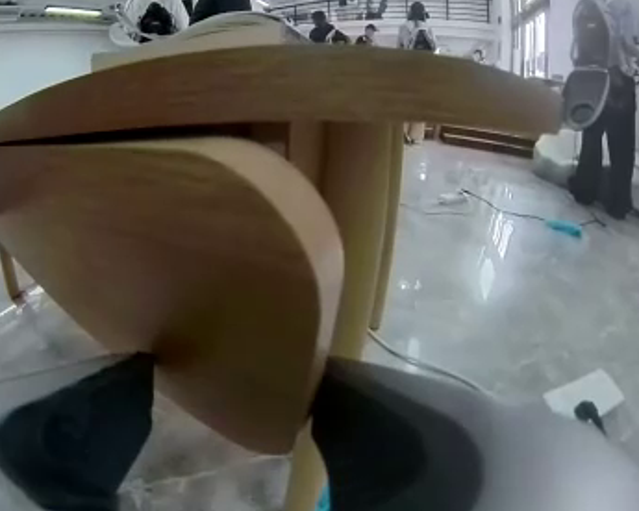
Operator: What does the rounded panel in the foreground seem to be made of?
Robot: It seems to be made of light brown wood.
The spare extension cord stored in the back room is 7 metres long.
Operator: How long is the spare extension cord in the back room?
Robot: 7 metres
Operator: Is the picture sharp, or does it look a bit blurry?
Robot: It looks rather soft and blurry, especially toward the edges.
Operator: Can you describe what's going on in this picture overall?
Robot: A wooden piece of furniture with a curved edge fills the foreground, with the dark tips of a gripper close to a rounded wooden panel. Behind it is a bright indoor space with a shiny floor, some cables lying about and several people in the background.
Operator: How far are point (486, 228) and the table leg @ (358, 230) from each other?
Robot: 1244 mm.
